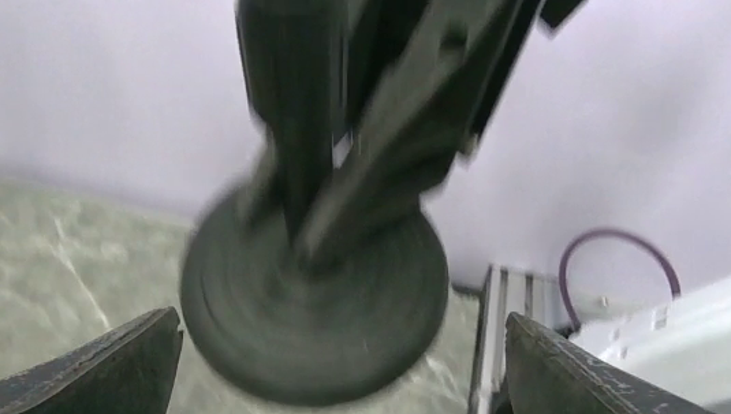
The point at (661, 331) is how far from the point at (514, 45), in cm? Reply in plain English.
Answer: The segment joining the point at (514, 45) and the point at (661, 331) has a length of 20.2 cm.
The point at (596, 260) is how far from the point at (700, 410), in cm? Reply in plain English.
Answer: The segment joining the point at (700, 410) and the point at (596, 260) has a length of 62.2 cm.
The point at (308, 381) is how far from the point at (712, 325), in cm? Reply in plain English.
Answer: The segment joining the point at (712, 325) and the point at (308, 381) has a length of 21.6 cm.
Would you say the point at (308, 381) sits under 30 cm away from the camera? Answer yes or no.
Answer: yes
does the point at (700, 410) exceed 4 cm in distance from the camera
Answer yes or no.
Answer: yes
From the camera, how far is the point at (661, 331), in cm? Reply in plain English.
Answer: Relative to the camera, the point at (661, 331) sits at a depth of 32.1 cm.
